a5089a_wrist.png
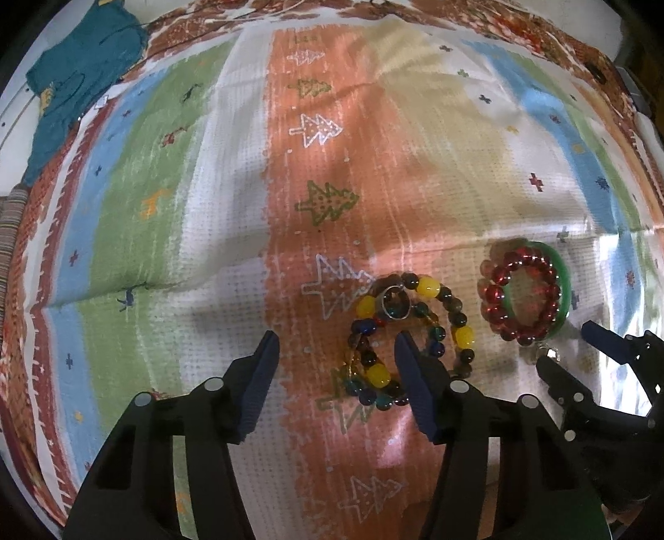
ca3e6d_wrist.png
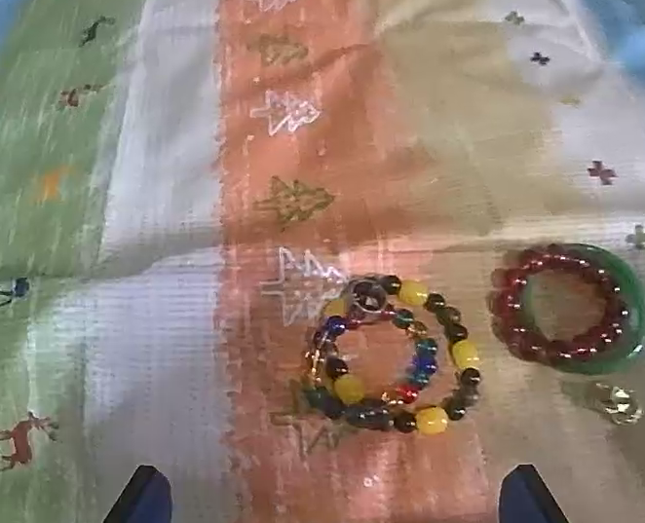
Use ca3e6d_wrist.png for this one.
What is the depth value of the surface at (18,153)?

That's 34.3 cm.

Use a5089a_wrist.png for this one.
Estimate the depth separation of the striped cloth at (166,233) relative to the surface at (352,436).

About 3.2 cm.

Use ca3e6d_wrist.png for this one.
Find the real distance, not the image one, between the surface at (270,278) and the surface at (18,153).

Estimated: 19.3 cm.

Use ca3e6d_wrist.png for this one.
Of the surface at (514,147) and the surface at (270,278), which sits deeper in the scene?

My answer is the surface at (514,147).

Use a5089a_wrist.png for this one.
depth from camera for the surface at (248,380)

I'd estimate 8.0 cm.

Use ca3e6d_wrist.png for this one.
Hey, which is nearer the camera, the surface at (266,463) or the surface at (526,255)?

The surface at (266,463), by the look of it.

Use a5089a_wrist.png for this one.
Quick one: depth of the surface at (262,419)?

Maybe 12.3 cm.

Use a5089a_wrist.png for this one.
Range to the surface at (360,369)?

About 13.5 cm from the camera.

